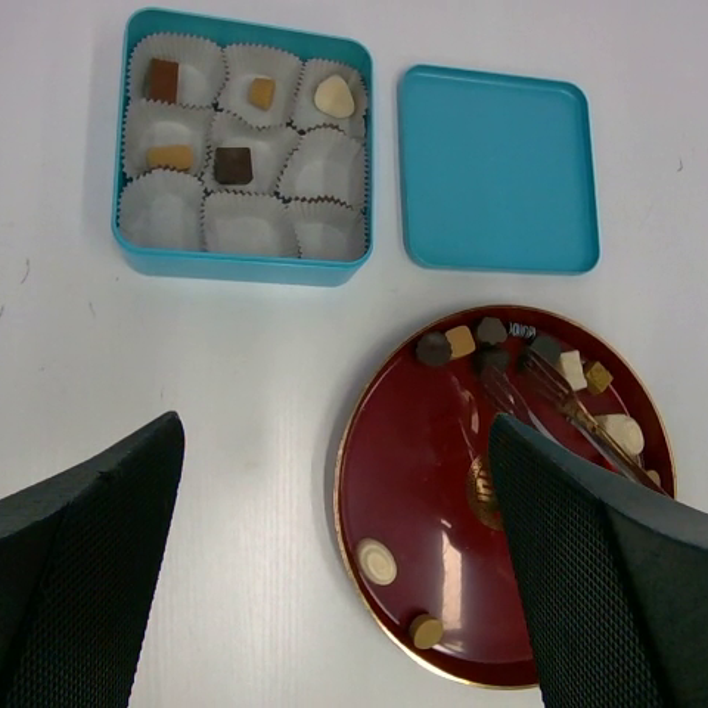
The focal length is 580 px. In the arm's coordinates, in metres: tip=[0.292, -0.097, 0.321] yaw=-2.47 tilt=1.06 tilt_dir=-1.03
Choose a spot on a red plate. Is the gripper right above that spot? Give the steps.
Red plate: pixel (410, 487)
Where the gripper would land: (249, 447)
Error right in the picture ≈ 0.128 m
Error up in the picture ≈ -0.032 m
Picture right, in the arm's axes = (cos(yaw), sin(yaw)) = (cos(-2.47), sin(-2.47)) = (-0.783, -0.622)
Picture up, in the arm's axes = (-sin(yaw), cos(yaw)) = (0.622, -0.783)
Move = error right * picture right + error up * picture up = 0.128 * (-0.783, -0.622) + (-0.032) * (0.622, -0.783) = (-0.120, -0.055) m
New position = tip + move = (0.292, -0.097) + (-0.120, -0.055) = (0.172, -0.152) m
Length of the move = sqrt((-0.120)^2 + (-0.055)^2) = 0.132 m
Lined up (within 0.02 m)? 0.132 >= 0.02, so no
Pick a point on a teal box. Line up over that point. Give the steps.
Teal box: pixel (155, 261)
Where the gripper would land: (249, 447)
Error right in the picture ≈ -0.072 m
Error up in the picture ≈ 0.128 m
Picture right, in the arm's axes = (cos(yaw), sin(yaw)) = (cos(-2.47), sin(-2.47)) = (-0.783, -0.622)
Picture up, in the arm's axes = (-sin(yaw), cos(yaw)) = (0.622, -0.783)
Move = error right * picture right + error up * picture up = -0.072 * (-0.783, -0.622) + 0.128 * (0.622, -0.783) = (0.136, -0.055) m
New position = tip + move = (0.292, -0.097) + (0.136, -0.055) = (0.428, -0.152) m
Length of the move = sqrt(0.136^2 + (-0.055)^2) = 0.147 m
Lined up before moving (within 0.02 m)? 0.147 >= 0.02, so no
